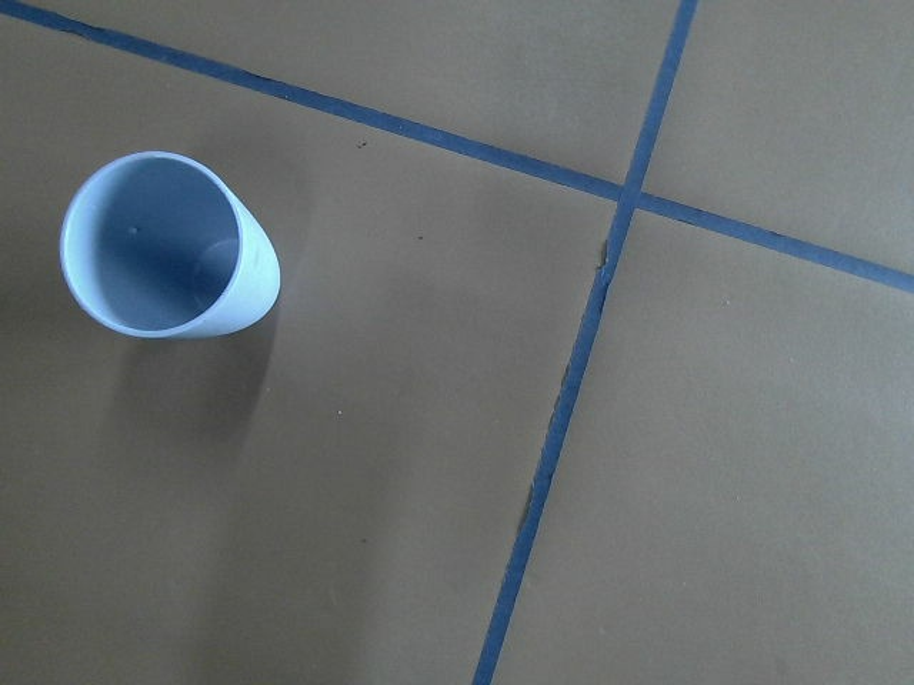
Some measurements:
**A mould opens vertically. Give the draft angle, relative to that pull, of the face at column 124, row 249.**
About 3°.

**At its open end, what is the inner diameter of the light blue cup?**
About 7.4 cm.

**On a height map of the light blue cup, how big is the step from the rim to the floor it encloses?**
About 10.2 cm.

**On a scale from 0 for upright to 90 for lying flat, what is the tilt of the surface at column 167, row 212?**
About 6°.

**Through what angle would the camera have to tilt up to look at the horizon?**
About 87°.

